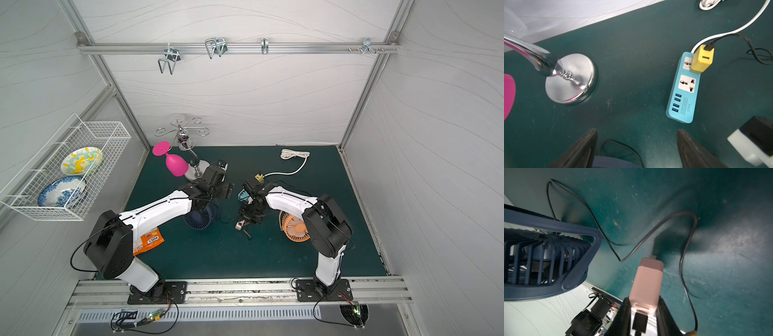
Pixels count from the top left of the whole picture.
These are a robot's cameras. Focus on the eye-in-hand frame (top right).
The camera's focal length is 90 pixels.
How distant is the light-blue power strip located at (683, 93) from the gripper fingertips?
6.2in
